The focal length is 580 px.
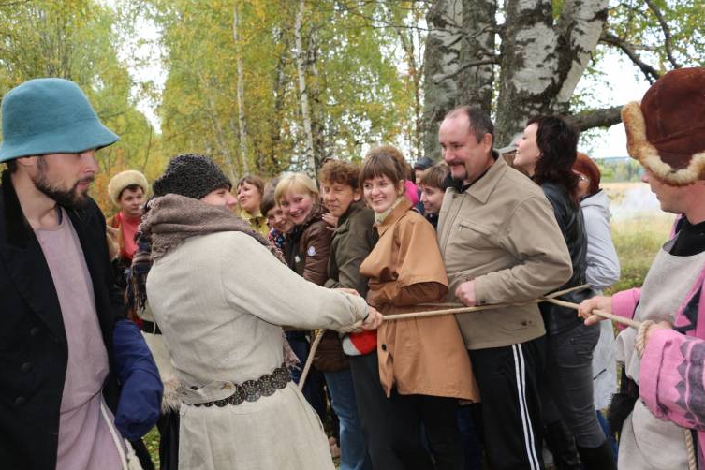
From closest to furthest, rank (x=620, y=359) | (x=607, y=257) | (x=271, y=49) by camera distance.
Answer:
(x=620, y=359) < (x=607, y=257) < (x=271, y=49)

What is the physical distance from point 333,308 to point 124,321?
89cm

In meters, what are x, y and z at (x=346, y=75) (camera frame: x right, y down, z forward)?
(-0.22, -6.13, 22.27)

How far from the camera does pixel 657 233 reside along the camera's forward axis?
1722cm

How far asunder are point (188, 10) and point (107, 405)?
839 inches

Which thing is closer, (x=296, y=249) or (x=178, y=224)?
(x=178, y=224)

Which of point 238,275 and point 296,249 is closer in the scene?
point 238,275

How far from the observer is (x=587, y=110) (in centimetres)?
1408

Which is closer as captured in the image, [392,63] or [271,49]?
[271,49]

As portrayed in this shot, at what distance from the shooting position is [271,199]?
495cm

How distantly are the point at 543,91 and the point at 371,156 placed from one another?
217 centimetres

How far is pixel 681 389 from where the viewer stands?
1.50 meters

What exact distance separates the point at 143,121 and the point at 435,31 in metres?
34.6

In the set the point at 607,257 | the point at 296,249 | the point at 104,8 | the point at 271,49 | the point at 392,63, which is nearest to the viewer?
the point at 607,257

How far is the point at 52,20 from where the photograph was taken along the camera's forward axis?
13.5 metres

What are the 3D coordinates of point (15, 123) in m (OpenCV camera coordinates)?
(-1.19, -0.39, 2.04)

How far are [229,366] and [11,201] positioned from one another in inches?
39.5

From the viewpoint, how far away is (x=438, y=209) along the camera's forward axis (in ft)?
13.8

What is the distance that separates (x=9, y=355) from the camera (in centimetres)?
191

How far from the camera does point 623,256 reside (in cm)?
1640

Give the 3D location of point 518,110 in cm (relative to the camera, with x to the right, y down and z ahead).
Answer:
(143, -107, 502)

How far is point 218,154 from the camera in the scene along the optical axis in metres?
24.1

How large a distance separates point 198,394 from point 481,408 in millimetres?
1589
